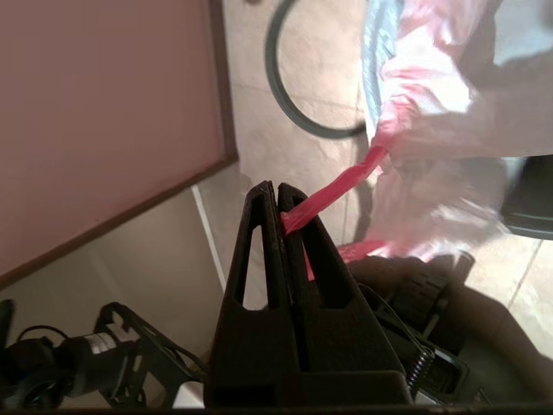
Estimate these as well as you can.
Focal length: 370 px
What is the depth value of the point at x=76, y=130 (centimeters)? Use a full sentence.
The distance from the camera to the point at x=76, y=130 is 57 centimeters.
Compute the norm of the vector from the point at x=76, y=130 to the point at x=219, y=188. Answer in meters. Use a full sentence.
Going straight from the point at x=76, y=130 to the point at x=219, y=188 covers 0.46 meters.
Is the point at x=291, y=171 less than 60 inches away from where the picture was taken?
Yes.
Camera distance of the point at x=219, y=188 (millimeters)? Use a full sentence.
The point at x=219, y=188 has a depth from the camera of 998 millimeters.
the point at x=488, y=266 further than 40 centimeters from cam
Yes.
